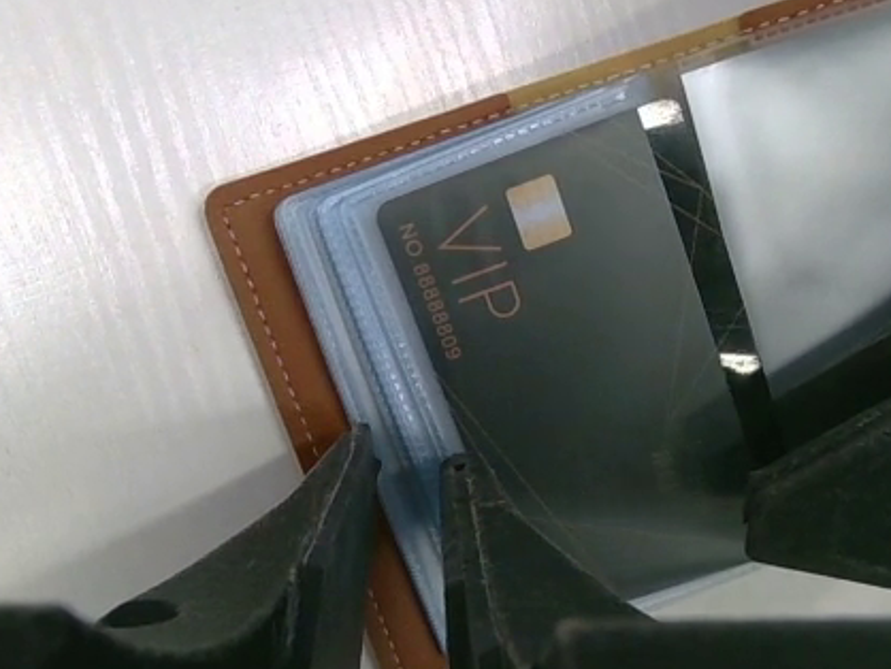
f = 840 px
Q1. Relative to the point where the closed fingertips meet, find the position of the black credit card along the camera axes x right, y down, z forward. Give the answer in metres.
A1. 0.022, -0.036, -0.002

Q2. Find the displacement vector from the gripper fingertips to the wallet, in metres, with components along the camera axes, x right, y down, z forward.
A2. 0.083, -0.069, 0.000

